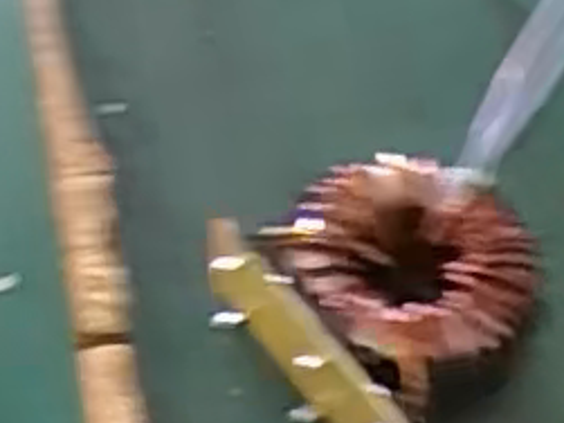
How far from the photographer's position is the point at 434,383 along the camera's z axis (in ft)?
1.174

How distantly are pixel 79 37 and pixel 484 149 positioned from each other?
145 millimetres

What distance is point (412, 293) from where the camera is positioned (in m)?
0.367

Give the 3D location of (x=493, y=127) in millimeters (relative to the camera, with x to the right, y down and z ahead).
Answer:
(65, -26, 422)

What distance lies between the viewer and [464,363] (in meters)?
0.360

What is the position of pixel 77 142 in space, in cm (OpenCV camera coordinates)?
(-6.5, -2.2, 43.3)

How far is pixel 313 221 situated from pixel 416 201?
3.0 cm

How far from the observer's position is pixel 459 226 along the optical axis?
379 mm

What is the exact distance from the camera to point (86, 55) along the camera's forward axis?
18.05 inches

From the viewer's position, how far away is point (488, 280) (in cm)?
37.1

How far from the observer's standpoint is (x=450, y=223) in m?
0.379

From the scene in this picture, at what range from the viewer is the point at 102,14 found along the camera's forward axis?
0.471 m

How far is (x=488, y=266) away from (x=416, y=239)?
0.068 feet

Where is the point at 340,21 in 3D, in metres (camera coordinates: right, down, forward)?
(0.020, -0.066, 0.470)

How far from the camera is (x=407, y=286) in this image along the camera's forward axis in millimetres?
369

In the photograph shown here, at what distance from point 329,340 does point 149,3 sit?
0.166 m

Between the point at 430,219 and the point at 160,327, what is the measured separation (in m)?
0.083
